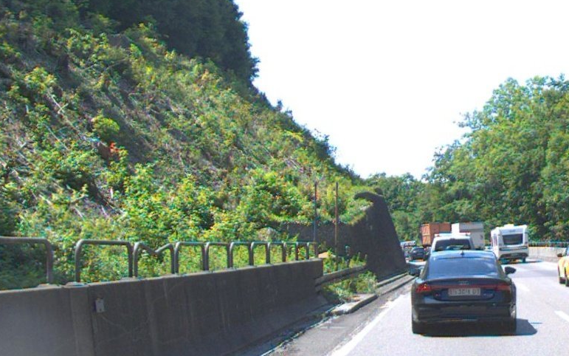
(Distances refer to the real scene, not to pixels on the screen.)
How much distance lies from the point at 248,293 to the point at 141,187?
1862cm

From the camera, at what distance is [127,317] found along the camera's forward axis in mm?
12579

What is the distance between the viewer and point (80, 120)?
43.8 metres

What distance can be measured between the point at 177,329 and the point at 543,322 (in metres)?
10.7

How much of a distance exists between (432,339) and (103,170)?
23.3 meters

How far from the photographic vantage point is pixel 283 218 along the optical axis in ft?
152

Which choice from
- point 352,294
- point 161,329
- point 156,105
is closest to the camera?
point 161,329

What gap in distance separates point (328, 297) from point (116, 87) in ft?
72.2

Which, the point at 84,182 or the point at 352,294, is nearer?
the point at 352,294

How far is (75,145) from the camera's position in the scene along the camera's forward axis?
137 ft

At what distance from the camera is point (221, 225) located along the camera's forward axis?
39.0 meters

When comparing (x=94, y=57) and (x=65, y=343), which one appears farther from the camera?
(x=94, y=57)

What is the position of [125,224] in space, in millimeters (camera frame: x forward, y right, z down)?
(36458, -4640, 1339)

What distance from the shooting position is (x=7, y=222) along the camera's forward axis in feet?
91.7

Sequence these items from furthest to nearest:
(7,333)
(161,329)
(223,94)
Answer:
(223,94)
(161,329)
(7,333)

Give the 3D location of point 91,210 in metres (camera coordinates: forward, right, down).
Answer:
(36.11, -5.58, 0.91)

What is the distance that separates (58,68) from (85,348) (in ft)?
122

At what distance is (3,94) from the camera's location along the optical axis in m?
41.6

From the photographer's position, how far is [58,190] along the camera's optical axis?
3622 centimetres

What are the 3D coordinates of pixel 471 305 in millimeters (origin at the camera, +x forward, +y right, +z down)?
(19717, 3119, 2028)

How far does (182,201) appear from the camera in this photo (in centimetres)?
4130

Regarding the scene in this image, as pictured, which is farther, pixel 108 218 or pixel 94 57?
pixel 94 57

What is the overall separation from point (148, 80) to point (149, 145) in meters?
7.56
